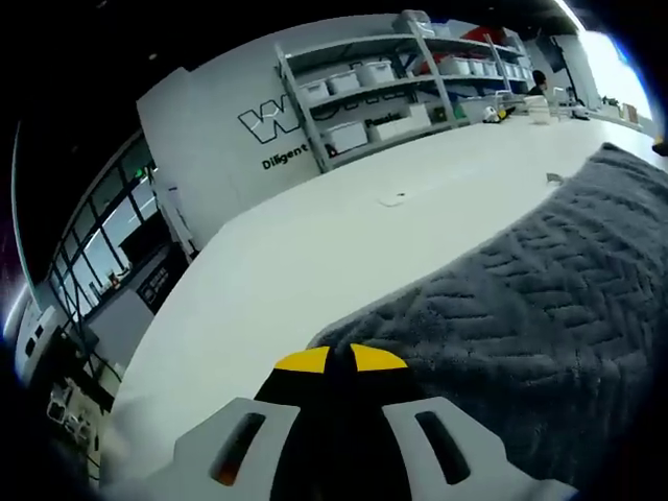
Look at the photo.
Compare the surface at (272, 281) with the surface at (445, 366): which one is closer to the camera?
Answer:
The surface at (445, 366).
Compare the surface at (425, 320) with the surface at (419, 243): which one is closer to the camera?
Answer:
The surface at (425, 320).
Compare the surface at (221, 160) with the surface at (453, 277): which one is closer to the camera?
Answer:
The surface at (453, 277).
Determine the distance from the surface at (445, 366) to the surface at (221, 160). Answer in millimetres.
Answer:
2565 mm.
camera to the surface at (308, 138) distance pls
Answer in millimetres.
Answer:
2210 mm.
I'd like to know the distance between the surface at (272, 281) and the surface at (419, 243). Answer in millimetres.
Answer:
158 mm.
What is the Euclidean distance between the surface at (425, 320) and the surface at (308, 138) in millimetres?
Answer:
2474 mm.
